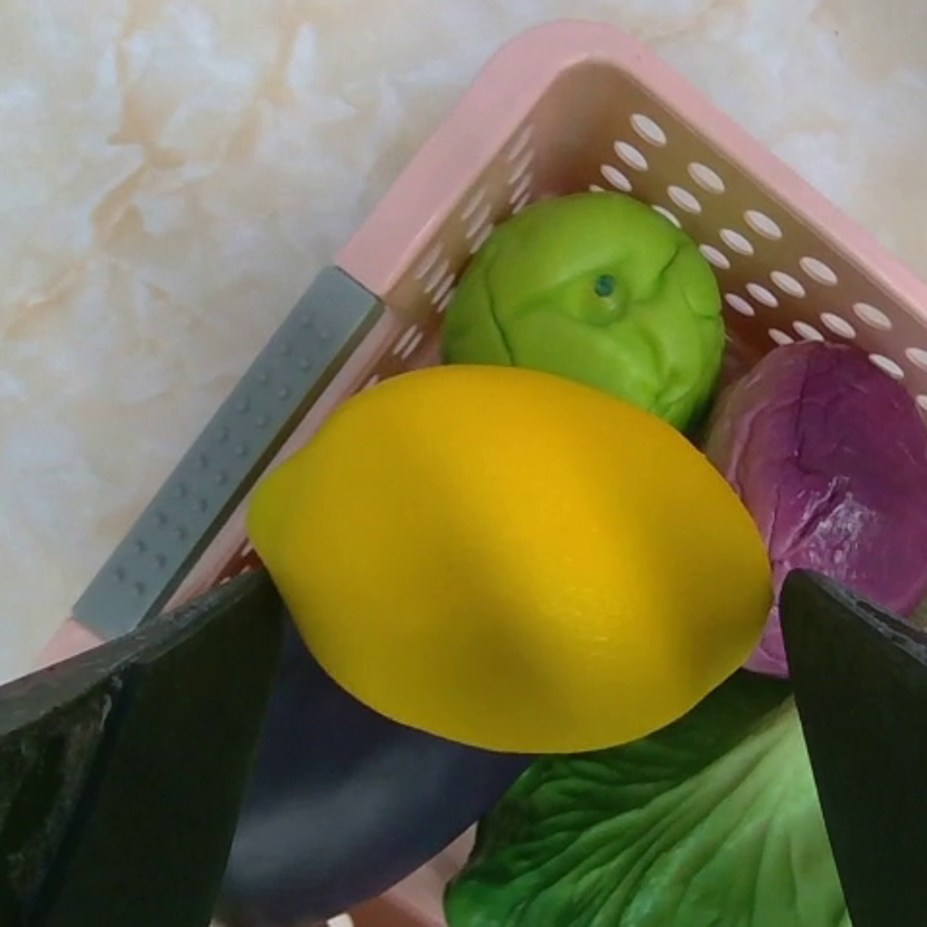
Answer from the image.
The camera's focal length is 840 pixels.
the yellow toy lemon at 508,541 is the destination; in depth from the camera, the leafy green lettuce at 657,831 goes closer
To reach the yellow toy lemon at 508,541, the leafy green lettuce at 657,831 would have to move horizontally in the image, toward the left.
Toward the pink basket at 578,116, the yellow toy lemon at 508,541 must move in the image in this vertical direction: up.
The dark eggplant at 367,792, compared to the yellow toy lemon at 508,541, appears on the left side in the image.
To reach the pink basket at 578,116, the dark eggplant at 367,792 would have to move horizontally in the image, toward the right.
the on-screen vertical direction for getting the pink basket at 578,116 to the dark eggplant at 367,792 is down
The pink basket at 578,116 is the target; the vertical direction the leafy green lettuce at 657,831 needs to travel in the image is up.
